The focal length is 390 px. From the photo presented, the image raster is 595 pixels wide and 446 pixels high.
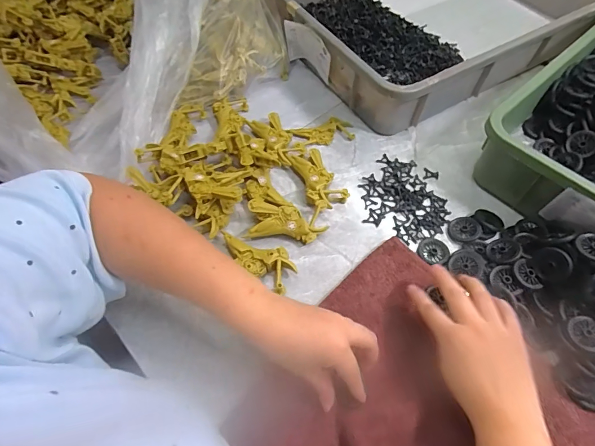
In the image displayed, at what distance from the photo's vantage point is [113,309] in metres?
0.435

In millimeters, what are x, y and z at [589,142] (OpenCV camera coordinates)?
(398, -110, 548)

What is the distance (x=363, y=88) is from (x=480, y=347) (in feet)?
1.261

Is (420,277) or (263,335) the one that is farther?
(420,277)

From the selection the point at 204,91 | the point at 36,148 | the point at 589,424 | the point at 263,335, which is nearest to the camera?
the point at 263,335

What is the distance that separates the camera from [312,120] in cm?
62.0

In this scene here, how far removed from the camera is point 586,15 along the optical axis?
0.650m

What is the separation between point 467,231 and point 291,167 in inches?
9.73

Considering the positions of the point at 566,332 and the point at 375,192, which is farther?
the point at 375,192

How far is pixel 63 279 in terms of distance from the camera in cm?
30.2

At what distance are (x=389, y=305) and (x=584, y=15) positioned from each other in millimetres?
593

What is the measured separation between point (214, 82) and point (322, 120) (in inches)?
7.17

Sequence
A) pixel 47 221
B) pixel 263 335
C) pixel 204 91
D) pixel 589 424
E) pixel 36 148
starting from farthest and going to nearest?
pixel 204 91 → pixel 36 148 → pixel 589 424 → pixel 263 335 → pixel 47 221

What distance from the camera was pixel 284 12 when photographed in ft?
2.144

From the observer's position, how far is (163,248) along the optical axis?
0.342m

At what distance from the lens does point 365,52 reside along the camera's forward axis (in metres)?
0.700

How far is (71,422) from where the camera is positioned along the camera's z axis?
0.235m

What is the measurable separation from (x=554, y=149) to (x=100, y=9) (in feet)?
2.542

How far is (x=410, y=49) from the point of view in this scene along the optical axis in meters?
0.701

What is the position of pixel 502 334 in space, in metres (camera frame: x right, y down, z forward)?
(0.189, 0.103, 0.368)

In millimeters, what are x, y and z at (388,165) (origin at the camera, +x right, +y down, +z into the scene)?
(132, -84, 575)

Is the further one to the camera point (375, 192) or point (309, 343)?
point (375, 192)

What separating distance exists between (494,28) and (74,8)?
0.758 metres
